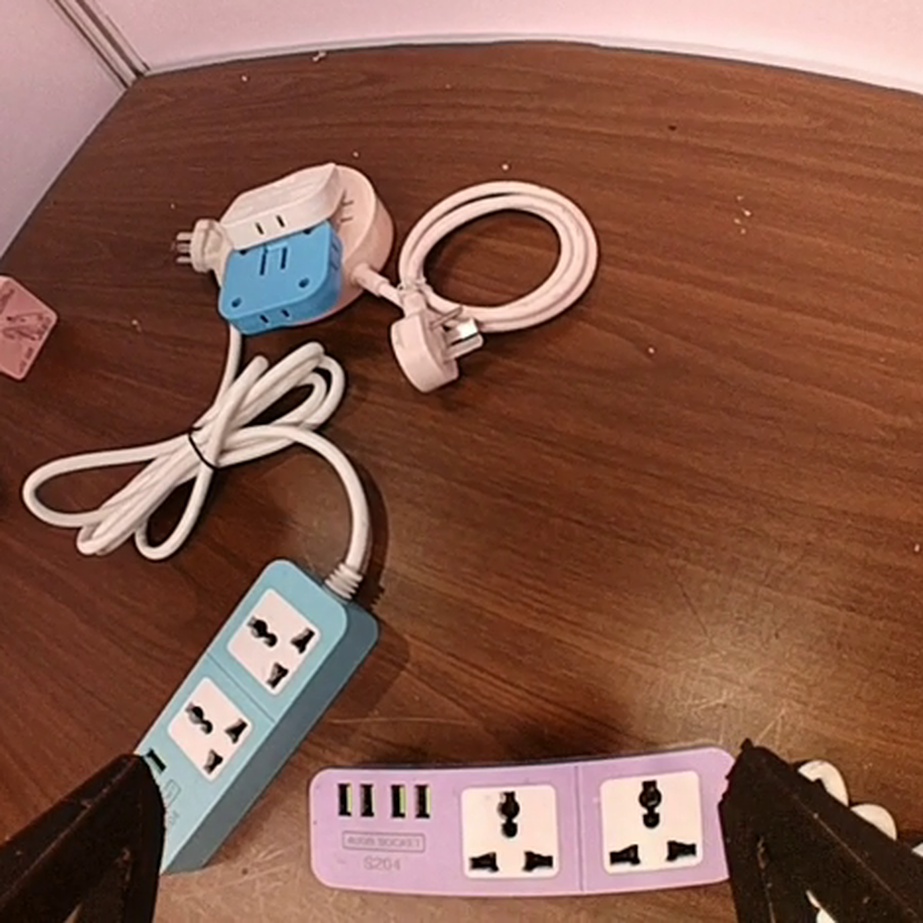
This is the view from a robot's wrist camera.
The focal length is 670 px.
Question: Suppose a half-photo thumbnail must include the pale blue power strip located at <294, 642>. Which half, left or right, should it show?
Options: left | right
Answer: left

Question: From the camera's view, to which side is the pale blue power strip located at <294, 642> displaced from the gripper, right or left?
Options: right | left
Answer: left

